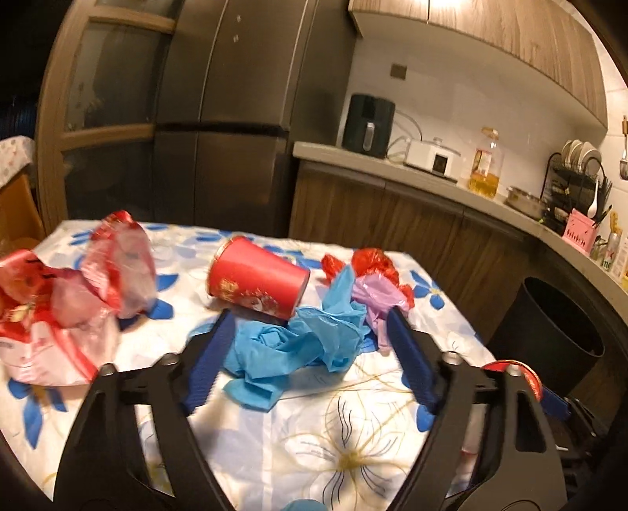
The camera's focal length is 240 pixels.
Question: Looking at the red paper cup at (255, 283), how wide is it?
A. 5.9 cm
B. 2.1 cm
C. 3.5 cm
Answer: A

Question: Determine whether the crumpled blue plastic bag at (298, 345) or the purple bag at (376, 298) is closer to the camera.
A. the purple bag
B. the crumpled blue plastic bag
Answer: B

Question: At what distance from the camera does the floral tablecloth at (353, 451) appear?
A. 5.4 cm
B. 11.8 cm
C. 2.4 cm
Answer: B

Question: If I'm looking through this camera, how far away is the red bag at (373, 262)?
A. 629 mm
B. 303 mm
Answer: B

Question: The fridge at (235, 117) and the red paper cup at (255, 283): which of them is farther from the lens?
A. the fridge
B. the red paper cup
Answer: A

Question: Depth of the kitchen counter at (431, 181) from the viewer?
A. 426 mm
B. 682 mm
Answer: B

